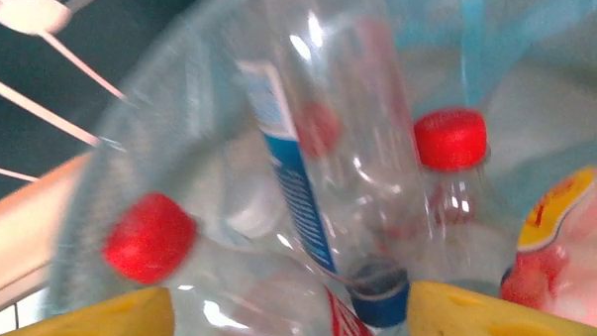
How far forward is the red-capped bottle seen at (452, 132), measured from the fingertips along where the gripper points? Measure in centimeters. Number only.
8.3

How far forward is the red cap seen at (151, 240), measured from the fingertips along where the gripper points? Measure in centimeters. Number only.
3.6

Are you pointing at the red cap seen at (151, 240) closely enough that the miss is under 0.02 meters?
no

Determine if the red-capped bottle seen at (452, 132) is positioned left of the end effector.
no

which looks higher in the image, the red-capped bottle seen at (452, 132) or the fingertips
the red-capped bottle seen at (452, 132)

